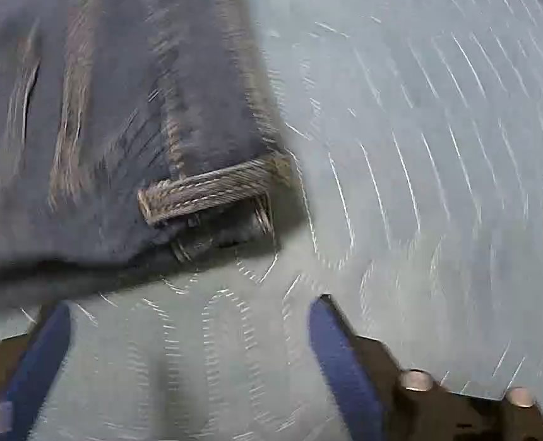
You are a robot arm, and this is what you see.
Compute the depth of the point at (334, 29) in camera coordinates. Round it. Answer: ~24 cm
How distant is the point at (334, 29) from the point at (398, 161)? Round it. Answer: ~10 cm
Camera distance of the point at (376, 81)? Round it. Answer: ~23 cm
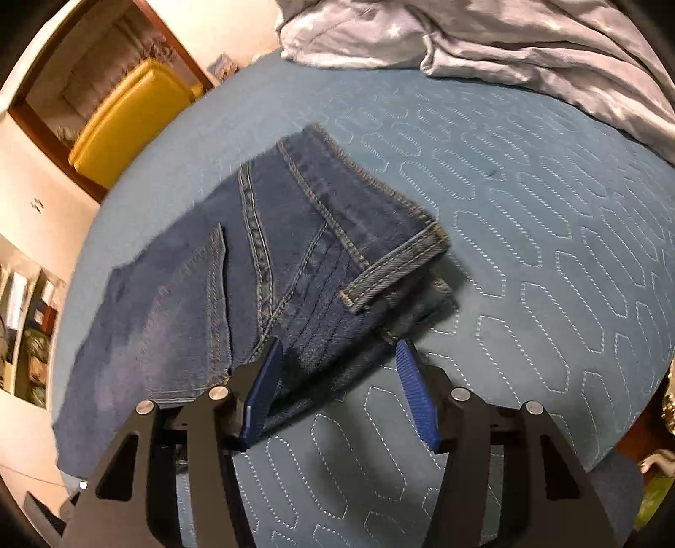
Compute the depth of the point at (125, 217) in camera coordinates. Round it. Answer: ~51 cm
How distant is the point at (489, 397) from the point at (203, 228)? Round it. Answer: ~26 cm
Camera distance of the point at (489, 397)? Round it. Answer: ~11 cm
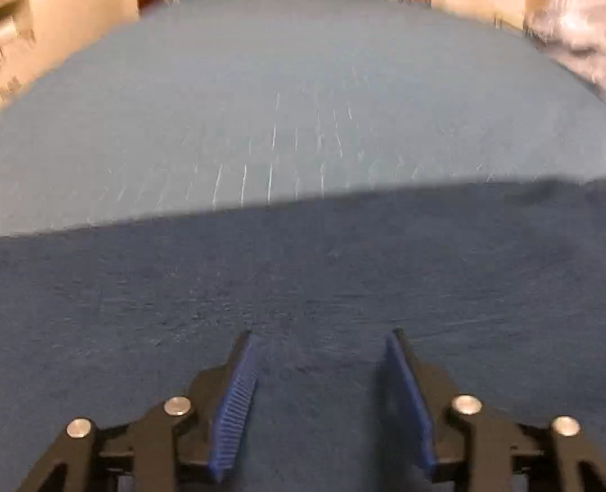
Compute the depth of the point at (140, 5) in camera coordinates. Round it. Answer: ~172 cm
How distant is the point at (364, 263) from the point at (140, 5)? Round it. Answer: ~250 cm
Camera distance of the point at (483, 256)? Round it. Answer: ~19 cm
